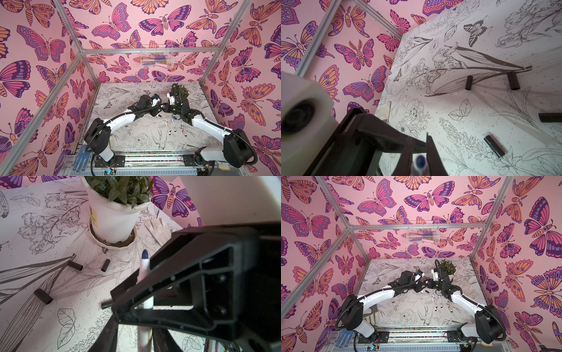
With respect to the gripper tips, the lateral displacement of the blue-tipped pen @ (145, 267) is 9 mm right.
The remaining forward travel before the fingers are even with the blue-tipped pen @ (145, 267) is 6 mm.
